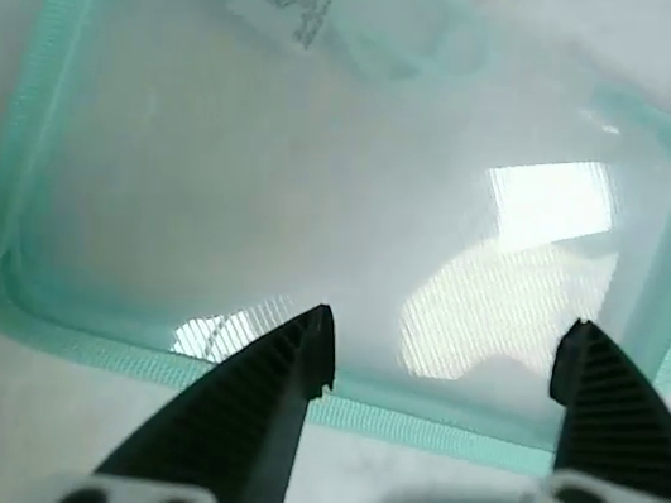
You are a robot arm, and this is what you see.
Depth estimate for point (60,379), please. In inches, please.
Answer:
around 6.2 inches
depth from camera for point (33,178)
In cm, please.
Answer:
around 15.2 centimetres
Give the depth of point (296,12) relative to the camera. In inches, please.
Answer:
around 6.7 inches
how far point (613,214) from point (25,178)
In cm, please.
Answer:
around 19.0 centimetres
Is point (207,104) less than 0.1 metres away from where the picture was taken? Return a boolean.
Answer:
false
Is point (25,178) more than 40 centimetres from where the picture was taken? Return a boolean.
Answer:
false
